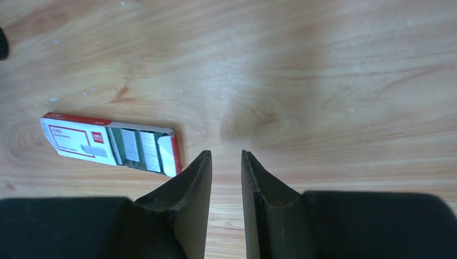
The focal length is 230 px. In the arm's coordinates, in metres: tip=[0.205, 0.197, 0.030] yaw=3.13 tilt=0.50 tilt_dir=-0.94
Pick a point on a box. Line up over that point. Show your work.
Box: at (105, 141)
Where the gripper would land: (225, 143)
Gap right in the image ≈ -0.097 m
Gap up in the image ≈ -0.008 m
Image right, in the arm's axes = (cos(yaw), sin(yaw)) = (cos(3.13), sin(3.13)) = (-1.000, 0.012)
Image up, in the arm's axes = (-sin(yaw), cos(yaw)) = (-0.012, -1.000)
Move = gap right × image right + gap up × image up = -0.097 × (-1.000, 0.012) + (-0.008) × (-0.012, -1.000) = (0.097, 0.007) m
New position = tip + move = (0.205, 0.197) + (0.097, 0.007) = (0.302, 0.204) m
Distance to move = √(0.097² + 0.007²) = 0.097 m
Lined up before the move (within 0.02 m)? 0.097 ≥ 0.02, so no
